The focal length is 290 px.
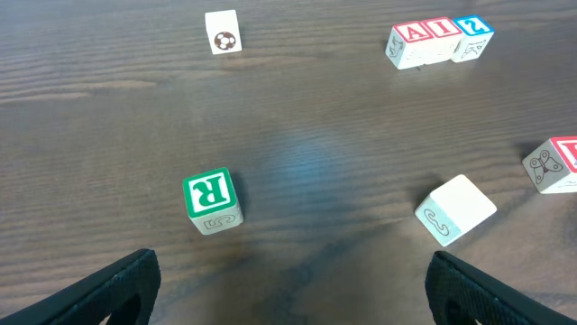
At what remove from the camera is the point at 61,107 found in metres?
0.266

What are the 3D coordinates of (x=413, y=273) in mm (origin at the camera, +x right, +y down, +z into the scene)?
(78, 70, 186)

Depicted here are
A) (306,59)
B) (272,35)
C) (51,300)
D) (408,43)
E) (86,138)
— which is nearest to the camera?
(51,300)

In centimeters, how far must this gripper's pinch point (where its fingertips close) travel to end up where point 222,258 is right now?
11.0

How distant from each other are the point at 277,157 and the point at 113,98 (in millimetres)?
168

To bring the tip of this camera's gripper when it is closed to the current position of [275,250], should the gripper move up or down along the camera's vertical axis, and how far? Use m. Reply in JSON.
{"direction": "down", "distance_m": 0.024}

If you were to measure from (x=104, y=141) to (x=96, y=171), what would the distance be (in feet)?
0.096

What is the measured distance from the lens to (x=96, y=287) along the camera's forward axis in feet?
0.221

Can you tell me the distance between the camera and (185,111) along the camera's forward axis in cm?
26.2

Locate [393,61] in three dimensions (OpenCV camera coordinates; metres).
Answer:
(0.103, -0.102, 0.294)

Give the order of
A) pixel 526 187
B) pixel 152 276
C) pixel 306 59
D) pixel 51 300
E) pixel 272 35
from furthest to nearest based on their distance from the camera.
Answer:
1. pixel 272 35
2. pixel 306 59
3. pixel 526 187
4. pixel 152 276
5. pixel 51 300

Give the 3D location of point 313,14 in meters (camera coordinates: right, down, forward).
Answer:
(0.026, -0.175, 0.345)

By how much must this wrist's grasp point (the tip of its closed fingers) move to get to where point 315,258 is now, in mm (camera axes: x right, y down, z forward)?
(17, 29, 96)

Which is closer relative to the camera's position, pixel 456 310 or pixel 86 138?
pixel 456 310

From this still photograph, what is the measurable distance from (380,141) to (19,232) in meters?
0.274

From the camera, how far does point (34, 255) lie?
193mm

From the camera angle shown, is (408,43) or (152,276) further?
(408,43)

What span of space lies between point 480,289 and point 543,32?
1.271 feet

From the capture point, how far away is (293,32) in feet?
1.065

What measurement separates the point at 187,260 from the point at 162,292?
0.074 ft

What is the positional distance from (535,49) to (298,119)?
0.890 ft

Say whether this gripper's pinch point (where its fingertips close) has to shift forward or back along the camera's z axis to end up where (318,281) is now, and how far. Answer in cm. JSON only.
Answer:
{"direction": "forward", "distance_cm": 8.8}

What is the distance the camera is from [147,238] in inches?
7.80

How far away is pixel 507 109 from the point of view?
0.858 ft

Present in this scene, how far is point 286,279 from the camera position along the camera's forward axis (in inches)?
7.25

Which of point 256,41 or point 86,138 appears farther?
point 256,41

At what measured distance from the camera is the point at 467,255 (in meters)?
0.192
